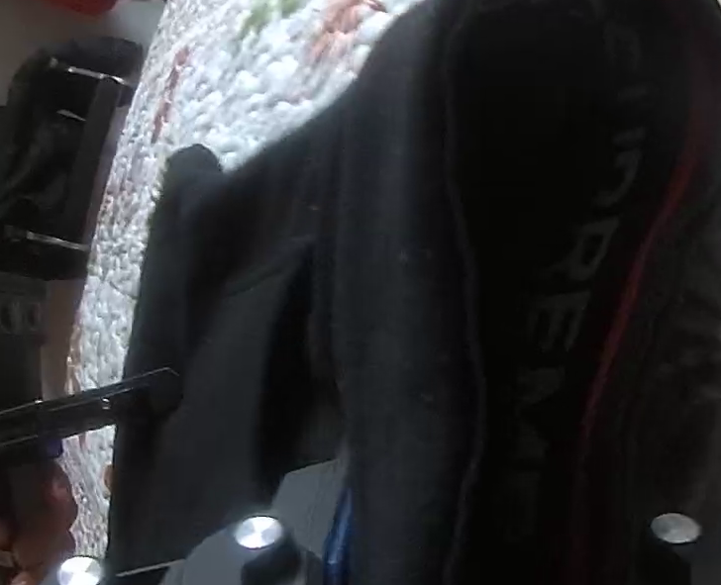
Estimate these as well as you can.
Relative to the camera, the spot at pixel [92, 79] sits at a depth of 162.5 cm.
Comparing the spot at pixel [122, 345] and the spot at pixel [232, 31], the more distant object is the spot at pixel [122, 345].
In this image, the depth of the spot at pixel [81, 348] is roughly 65.1 cm.
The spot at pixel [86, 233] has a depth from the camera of 169.2 cm.
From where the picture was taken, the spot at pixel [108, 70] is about 165.8 cm away.
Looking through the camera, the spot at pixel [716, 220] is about 10.1 cm away.
